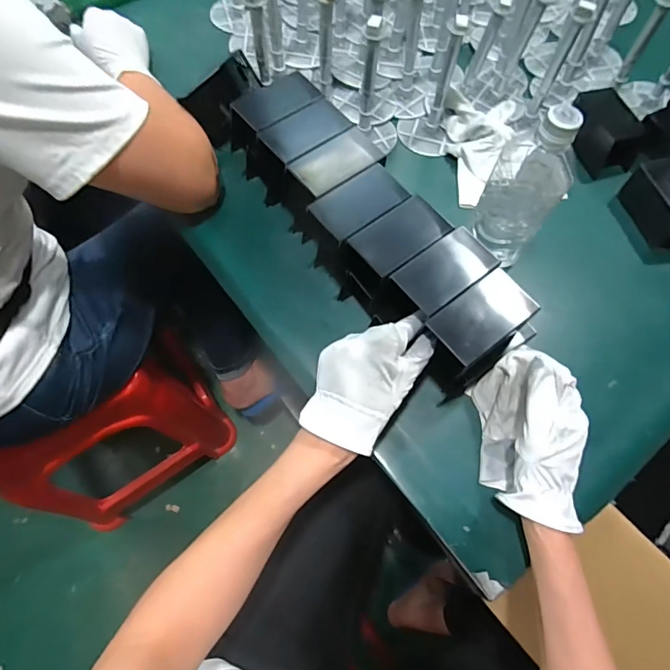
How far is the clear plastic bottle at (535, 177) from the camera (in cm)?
46.4
